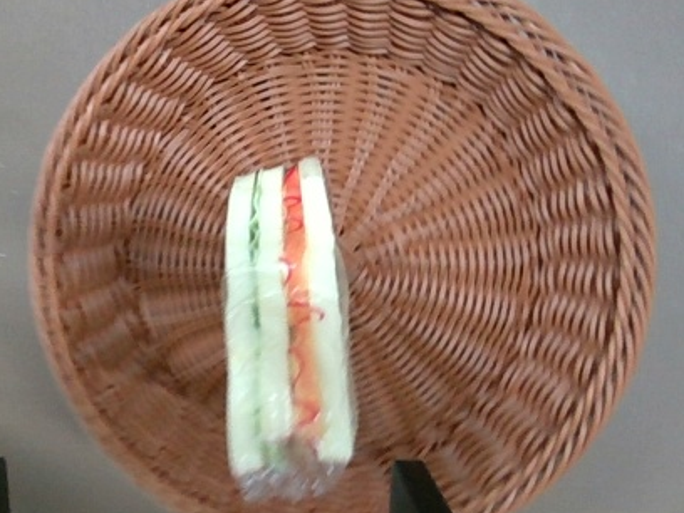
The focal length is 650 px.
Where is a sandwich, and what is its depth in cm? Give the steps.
Location: (285, 327)
Edges: (225, 330), (348, 327)
Apparent size = sqrt((348 - 225)^2 + (330 - 327)^2) = 123 px
True size: about 5.2 cm
Distance = focal length * true size / apparent size = 650 * 5.2 / 123 = 27.5 cm
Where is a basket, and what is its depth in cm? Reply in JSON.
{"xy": [500, 186], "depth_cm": 32.9}
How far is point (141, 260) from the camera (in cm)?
36.1
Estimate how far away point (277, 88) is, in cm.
33.6
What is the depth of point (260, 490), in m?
0.249
